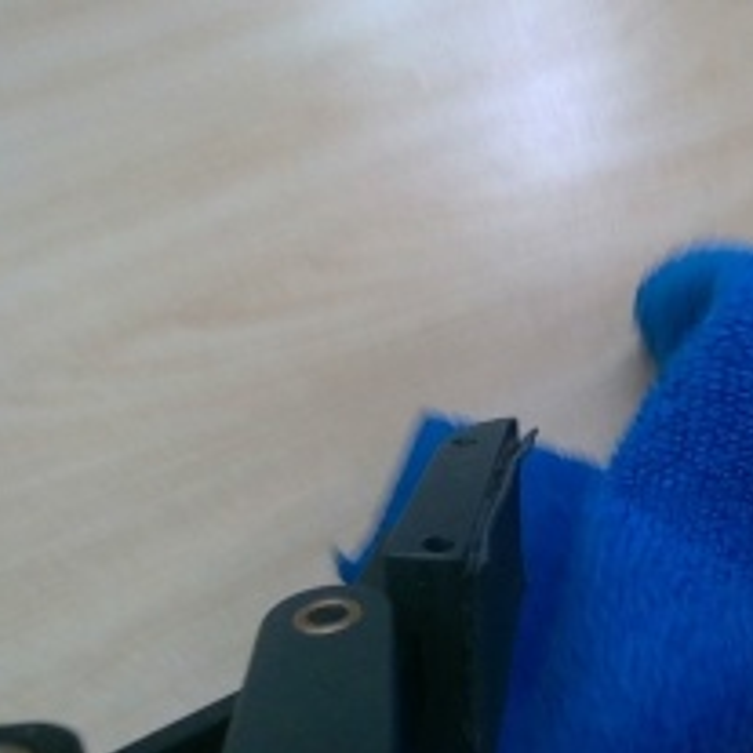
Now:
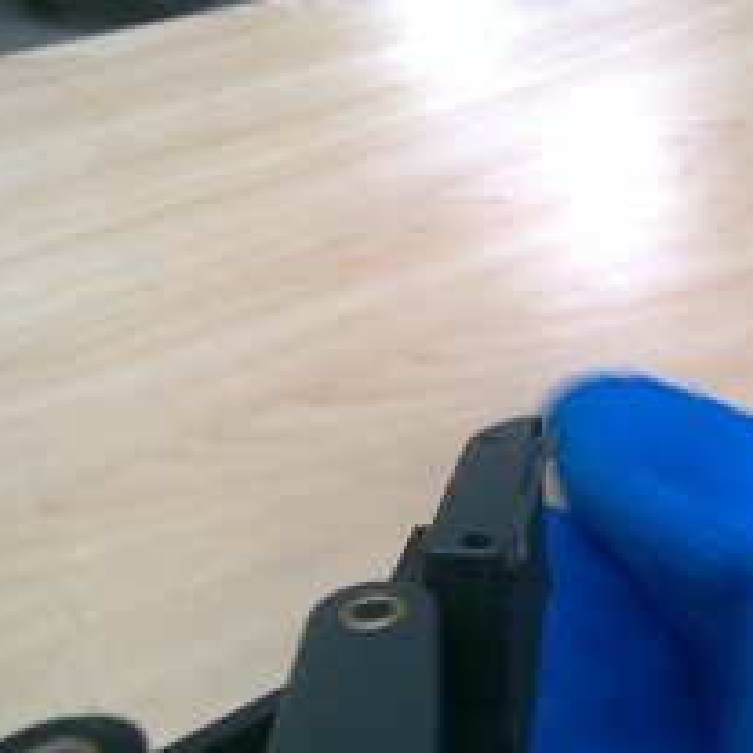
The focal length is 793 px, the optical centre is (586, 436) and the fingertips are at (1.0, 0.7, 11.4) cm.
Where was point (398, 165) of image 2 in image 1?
[282, 37]
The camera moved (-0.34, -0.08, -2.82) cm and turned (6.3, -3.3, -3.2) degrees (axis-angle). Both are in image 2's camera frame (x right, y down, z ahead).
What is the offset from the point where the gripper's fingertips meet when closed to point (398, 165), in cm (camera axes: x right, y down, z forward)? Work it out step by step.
In image 1: (282, 37)
Lens distortion: small
Without the rotation = (282, 37) rotated by (-6.3, 3.3, 3.2) degrees = (365, 133)
Disparity in x = 365 - 398 = -33 px
Pixels from centre = 365 - 586 = -221 px
Depth = (focal length · move right - pixels from centre · move ahead) / disparity = (793 · (-0.34) - (-221) · (-2.82)) / (-33) = (-269.62 - 623.22) / (-33) = -892.84 / (-33) = 27.1 cm
Right of the camera = (x - centre x) · depth / focal length = (398 - 586) · 27.1 / 793 = -6.4 cm
Down from the camera = (y - centre y) · depth / focal length = (165 - 436) · 27.1 / 793 = -9.3 cm
Offset = (right, down, depth) - fingertips = (-6.4, -9.3, 27.1) - (1.0, 0.7, 11.4) = (-7.4, -10.0, 15.7) cm
Would the fingertips close on that exact spot? no
